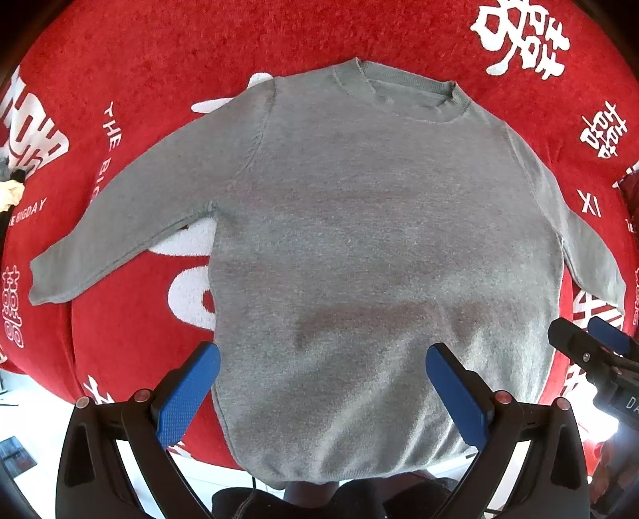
Question: How far does the spot at (467, 185) lie from the point of view of this shot? (Unit: mm) No need to be exact.
Answer: 224 mm

Question: the depth at the spot at (391, 433)? (Unit: mm) No need to be exact.
Answer: 159 mm

Question: distance camera the spot at (160, 366)
(Unit: mm) No need to be exact.
Answer: 187 mm

Question: What depth would a depth sensor at the camera report for the spot at (239, 282)? (Unit: mm) No need to be exact.
Answer: 180 mm

